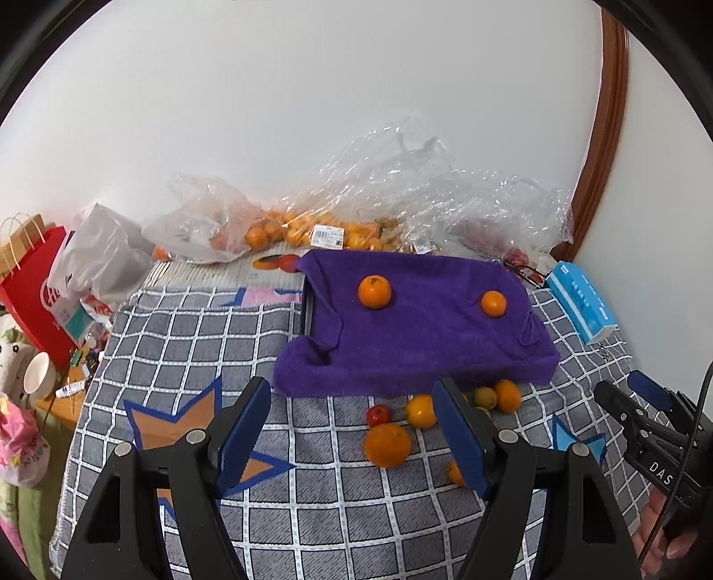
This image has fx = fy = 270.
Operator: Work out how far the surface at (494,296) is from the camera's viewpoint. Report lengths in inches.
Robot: The camera is 14.2 inches from the surface at (494,296).
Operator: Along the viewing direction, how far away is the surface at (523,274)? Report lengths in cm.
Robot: The camera is 44.4 centimeters from the surface at (523,274).
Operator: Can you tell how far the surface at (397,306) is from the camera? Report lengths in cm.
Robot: About 36.4 centimeters from the camera.
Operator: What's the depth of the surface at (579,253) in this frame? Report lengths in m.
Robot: That's 0.552 meters.
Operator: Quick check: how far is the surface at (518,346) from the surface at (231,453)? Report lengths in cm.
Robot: approx 37.6 centimeters
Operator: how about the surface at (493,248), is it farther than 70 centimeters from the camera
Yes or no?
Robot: no
